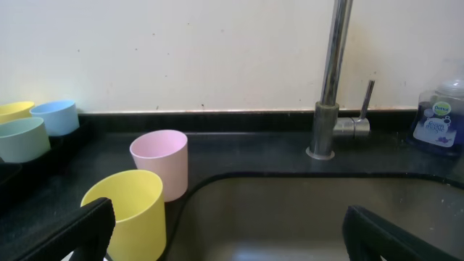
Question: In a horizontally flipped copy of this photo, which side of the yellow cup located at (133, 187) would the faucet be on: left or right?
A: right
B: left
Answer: B

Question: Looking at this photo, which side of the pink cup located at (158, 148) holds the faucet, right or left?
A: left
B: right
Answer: B

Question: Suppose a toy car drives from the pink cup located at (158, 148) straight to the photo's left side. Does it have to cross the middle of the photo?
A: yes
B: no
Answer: B

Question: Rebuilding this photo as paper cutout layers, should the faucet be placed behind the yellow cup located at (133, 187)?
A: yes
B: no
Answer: A

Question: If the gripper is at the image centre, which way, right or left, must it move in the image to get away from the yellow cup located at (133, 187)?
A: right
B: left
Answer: A

